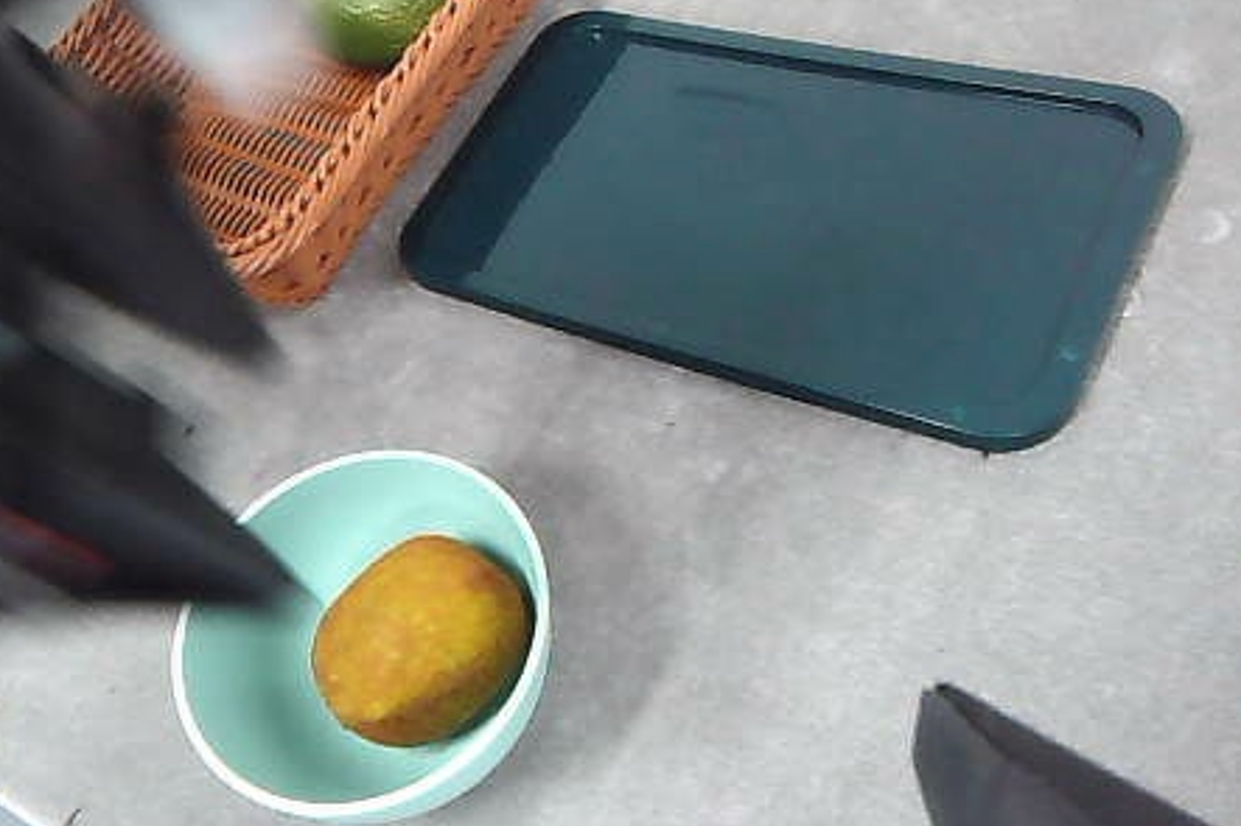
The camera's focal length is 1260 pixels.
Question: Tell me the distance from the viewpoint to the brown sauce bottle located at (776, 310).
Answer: Not in the image

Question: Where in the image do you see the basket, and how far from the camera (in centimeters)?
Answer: (329, 68), 60.8 cm

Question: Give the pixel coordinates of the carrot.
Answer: Not found

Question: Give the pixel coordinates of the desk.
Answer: (878, 681)

